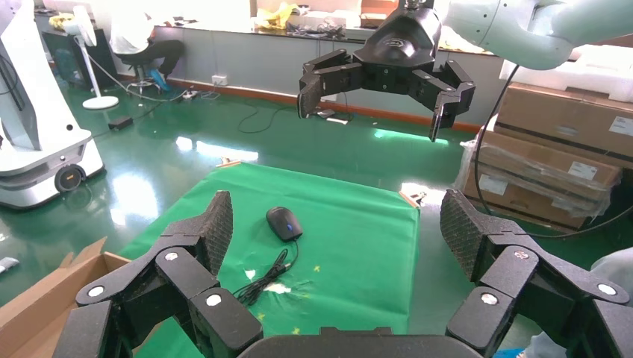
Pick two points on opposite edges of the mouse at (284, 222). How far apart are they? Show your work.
Actual size ≈ 5.9 cm
Edge pixels: (274, 232), (293, 214)
Size in the image = sqrt((293 - 274)^2 + (232 - 214)^2) = 26 px
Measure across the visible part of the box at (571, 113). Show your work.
Actual size ≈ 28.4 cm
Edge pixels: (563, 151), (577, 93)
Size in the image = sqrt((577 - 563)^2 + (151 - 93)^2) = 60 px
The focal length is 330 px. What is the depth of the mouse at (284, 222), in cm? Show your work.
Distance from the camera = focal length * actual size / size in the image = 330 * 5.9 / 26 = 74.9 cm
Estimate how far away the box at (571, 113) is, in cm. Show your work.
Distance from the camera = focal length * actual size / size in the image = 330 * 28.4 / 60 = 156.2 cm
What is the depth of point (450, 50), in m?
2.775
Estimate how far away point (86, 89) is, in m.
3.673
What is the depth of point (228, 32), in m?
3.356
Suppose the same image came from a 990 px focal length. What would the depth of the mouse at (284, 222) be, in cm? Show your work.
Distance from the camera = focal length * actual size / size in the image = 990 * 5.9 / 26 = 224.7 cm
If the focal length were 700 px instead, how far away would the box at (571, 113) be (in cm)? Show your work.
Distance from the camera = focal length * actual size / size in the image = 700 * 28.4 / 60 = 331.3 cm
